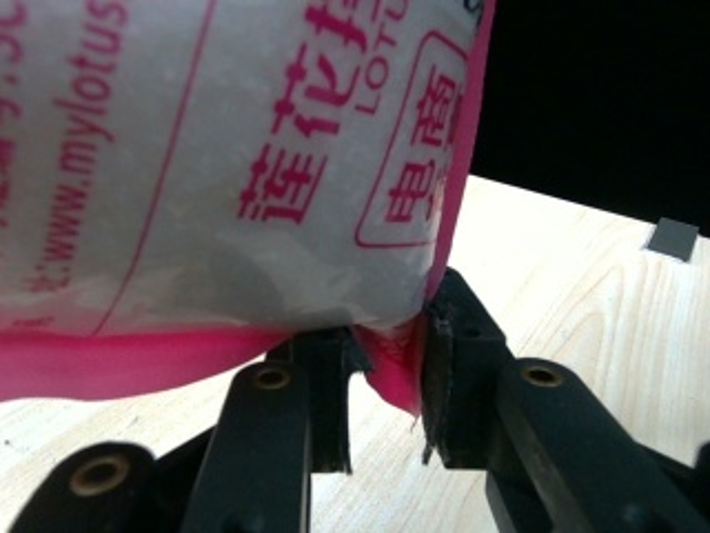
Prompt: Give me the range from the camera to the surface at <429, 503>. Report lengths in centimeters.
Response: 14.3 cm

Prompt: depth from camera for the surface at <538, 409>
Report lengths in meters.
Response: 0.064 m

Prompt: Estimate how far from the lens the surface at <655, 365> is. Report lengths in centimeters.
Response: 19.3 cm

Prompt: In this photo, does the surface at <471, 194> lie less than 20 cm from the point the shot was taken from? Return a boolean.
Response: false

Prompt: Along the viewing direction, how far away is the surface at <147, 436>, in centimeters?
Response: 15.7 cm

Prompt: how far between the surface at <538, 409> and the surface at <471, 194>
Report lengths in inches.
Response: 9.9 in

